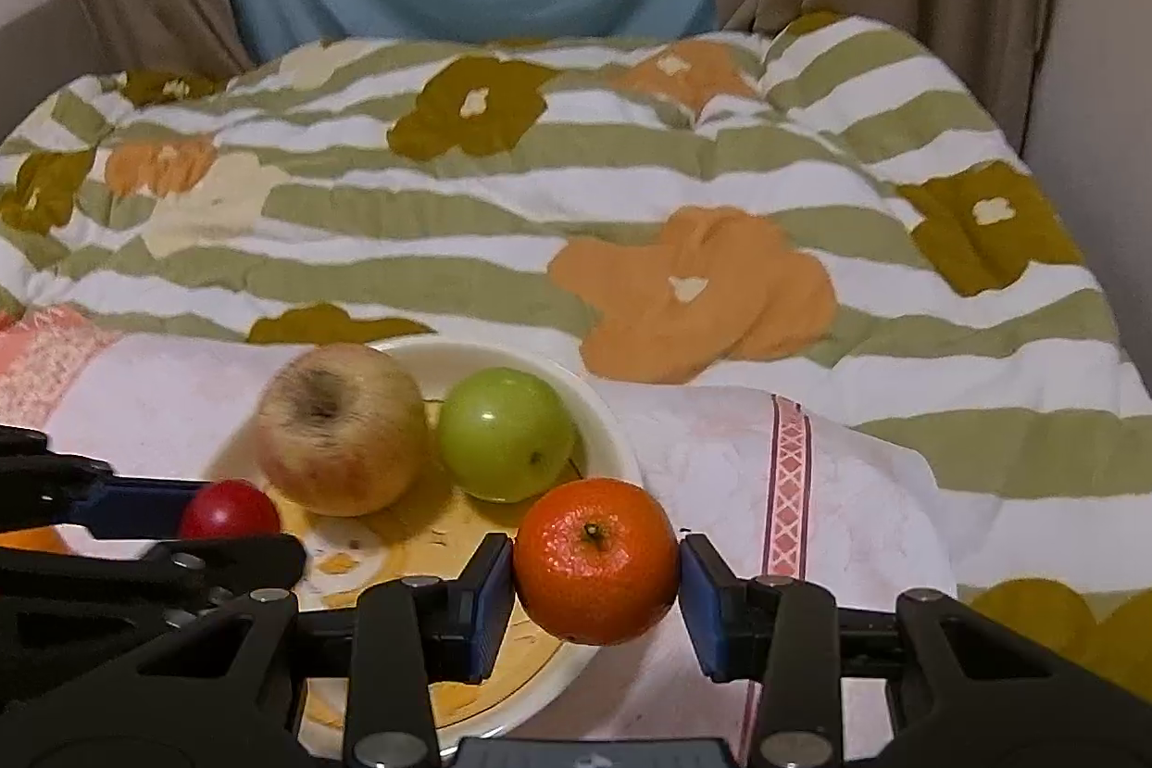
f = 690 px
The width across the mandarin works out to 32 mm.
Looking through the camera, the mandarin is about 127 mm away.
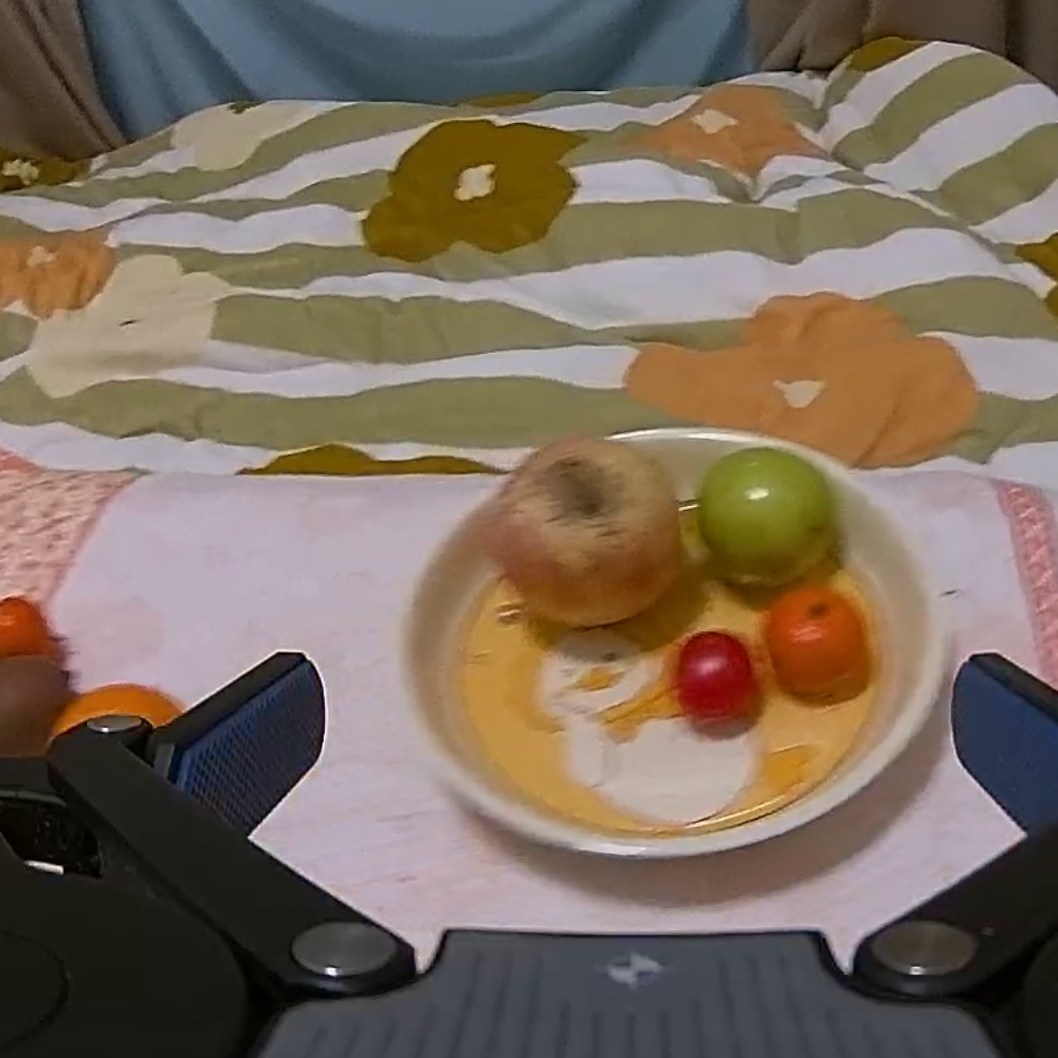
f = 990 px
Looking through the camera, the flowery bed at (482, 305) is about 914 mm away.
